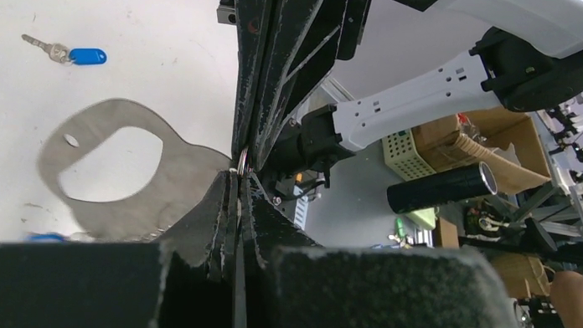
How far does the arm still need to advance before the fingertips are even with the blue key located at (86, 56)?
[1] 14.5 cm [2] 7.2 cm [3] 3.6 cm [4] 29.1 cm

[4] 29.1 cm

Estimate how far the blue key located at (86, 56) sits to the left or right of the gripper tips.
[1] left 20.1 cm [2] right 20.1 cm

[1] left 20.1 cm

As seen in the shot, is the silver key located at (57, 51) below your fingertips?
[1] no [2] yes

[1] no

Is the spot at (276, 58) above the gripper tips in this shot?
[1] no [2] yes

[2] yes

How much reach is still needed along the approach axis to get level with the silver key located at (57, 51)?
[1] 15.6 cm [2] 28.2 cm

[2] 28.2 cm

